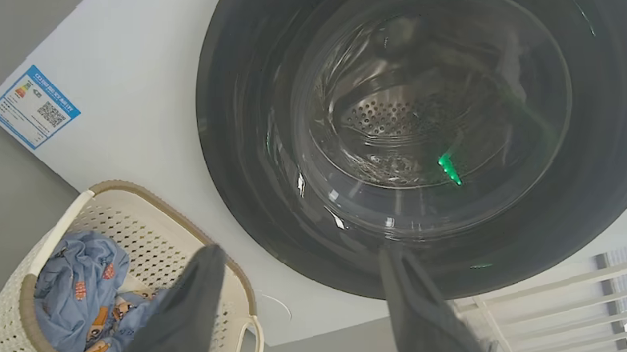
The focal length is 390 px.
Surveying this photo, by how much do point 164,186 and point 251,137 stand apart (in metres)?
0.161

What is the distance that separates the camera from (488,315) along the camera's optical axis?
1782 mm

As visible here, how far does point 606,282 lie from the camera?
160.9 centimetres

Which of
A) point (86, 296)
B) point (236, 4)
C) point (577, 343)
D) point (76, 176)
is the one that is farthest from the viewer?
point (577, 343)

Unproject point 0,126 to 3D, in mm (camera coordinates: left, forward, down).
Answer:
(402, 499, -63)

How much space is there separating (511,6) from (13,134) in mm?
568

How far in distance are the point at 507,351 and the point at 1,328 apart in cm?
213.7

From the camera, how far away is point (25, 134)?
1.559ft

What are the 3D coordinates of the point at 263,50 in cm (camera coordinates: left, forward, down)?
(4.7, 36.8, -11.5)

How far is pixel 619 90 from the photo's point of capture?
37.6cm

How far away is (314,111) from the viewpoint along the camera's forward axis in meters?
0.459

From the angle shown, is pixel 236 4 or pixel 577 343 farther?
pixel 577 343

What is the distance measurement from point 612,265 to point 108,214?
178.8 cm

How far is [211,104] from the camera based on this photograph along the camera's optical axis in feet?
1.308

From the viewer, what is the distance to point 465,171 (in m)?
0.504

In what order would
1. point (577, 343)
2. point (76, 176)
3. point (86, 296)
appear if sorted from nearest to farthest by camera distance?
1. point (86, 296)
2. point (76, 176)
3. point (577, 343)

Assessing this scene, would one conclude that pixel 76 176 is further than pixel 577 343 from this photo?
No

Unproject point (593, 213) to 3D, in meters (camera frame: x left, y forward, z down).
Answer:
(-0.320, 0.449, 0.043)

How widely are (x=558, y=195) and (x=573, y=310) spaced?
1636 millimetres

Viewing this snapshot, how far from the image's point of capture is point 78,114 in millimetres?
451

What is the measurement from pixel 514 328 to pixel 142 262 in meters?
1.833

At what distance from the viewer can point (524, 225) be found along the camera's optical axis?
0.478 metres

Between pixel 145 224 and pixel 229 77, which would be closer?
pixel 229 77
